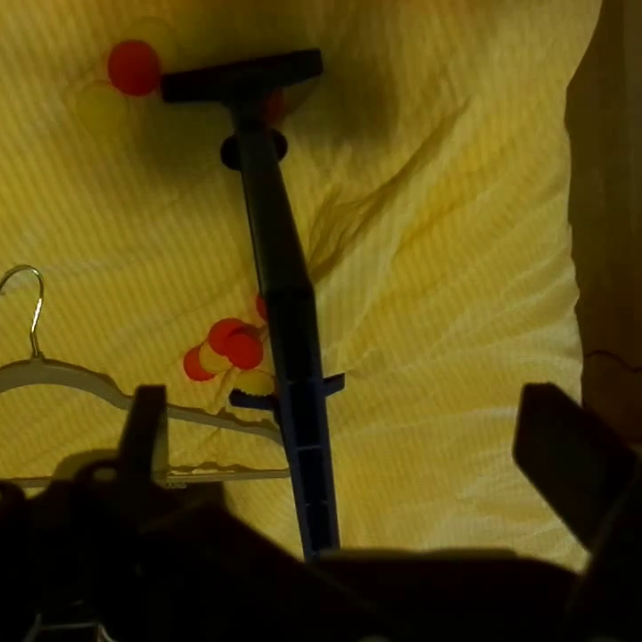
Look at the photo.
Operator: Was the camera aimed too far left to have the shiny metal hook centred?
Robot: no
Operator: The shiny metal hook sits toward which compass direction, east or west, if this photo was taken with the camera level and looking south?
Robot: east
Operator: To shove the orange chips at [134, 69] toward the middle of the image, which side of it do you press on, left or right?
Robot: left
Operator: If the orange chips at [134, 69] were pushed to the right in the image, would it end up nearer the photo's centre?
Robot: yes
